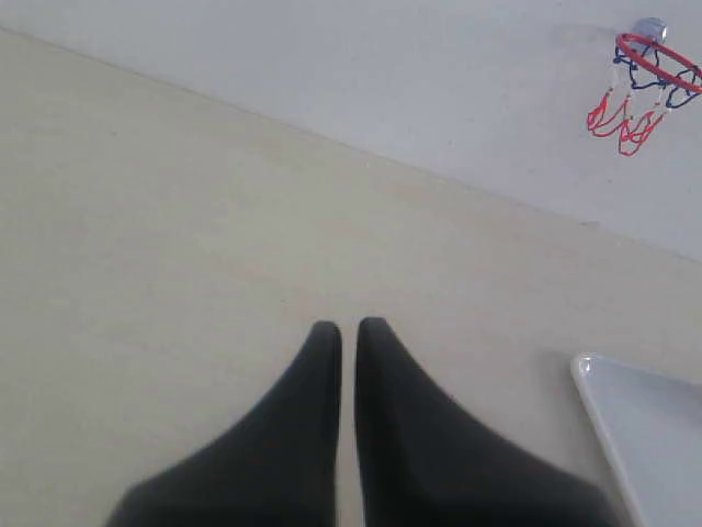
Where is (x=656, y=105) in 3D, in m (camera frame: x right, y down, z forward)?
(0.350, -0.151, 0.621)

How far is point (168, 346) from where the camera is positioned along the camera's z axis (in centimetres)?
34.8

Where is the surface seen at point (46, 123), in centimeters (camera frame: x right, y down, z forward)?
(-28.1, -10.7, 50.7)

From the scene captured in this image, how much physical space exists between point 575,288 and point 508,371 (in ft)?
0.64

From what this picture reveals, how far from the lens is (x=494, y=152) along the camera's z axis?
0.68 m

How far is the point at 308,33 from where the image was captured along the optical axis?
2.040 feet

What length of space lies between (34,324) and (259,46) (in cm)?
42.2

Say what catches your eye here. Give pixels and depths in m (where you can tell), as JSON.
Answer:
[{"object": "hoop", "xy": [655, 57]}, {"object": "tray", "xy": [642, 439], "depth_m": 0.409}]

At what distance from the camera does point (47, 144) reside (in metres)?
0.48

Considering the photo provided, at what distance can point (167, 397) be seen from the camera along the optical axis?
0.32 metres

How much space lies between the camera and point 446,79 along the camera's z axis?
25.05 inches

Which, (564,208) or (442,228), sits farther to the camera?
(564,208)

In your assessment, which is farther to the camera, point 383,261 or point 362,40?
point 362,40

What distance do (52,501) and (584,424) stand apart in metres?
0.35

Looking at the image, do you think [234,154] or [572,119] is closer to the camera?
[234,154]

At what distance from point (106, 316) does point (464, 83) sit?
470mm

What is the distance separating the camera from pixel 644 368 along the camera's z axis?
49.3cm

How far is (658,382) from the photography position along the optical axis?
476mm
